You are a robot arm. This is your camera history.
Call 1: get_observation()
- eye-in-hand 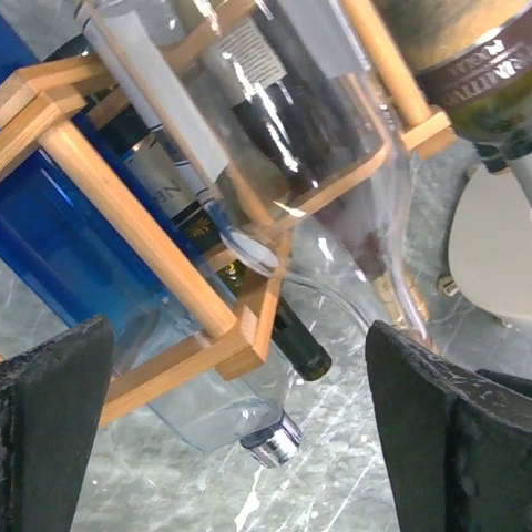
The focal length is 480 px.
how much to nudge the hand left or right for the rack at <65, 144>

0.06 m left

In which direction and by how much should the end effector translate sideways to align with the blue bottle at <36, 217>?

0.10 m left

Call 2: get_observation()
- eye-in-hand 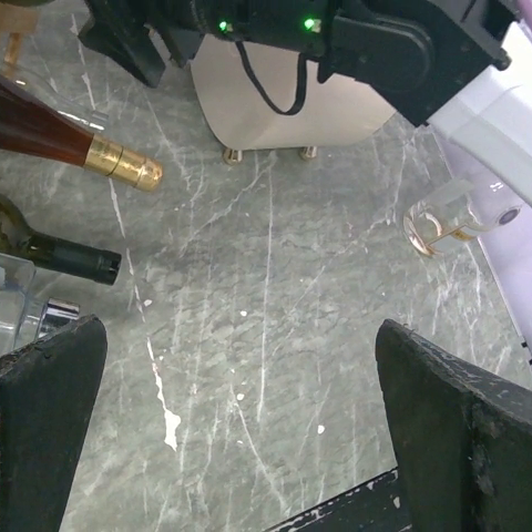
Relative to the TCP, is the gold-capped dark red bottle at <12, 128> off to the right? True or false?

false

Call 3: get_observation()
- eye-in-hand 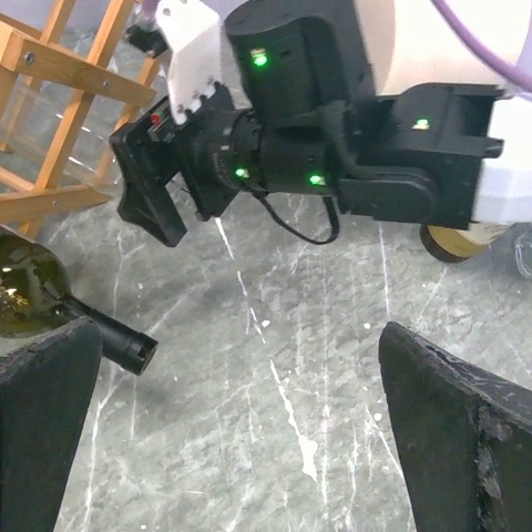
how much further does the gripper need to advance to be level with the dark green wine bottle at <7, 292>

around 0.12 m

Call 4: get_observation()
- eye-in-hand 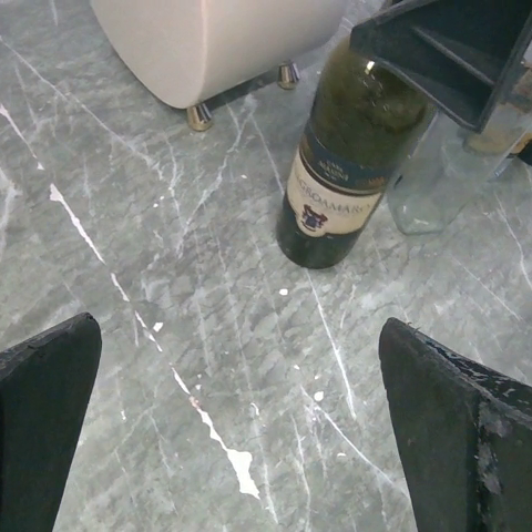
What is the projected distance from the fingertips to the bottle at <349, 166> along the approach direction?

around 0.17 m

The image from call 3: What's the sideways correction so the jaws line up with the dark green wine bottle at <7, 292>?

0.17 m left

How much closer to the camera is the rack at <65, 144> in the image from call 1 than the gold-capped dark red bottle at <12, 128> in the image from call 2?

0.19 m

